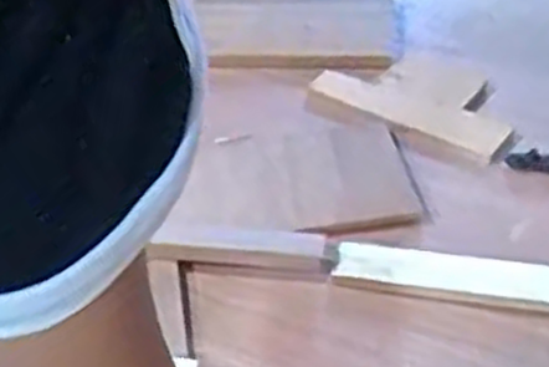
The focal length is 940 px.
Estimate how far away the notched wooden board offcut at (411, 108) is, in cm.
92.3
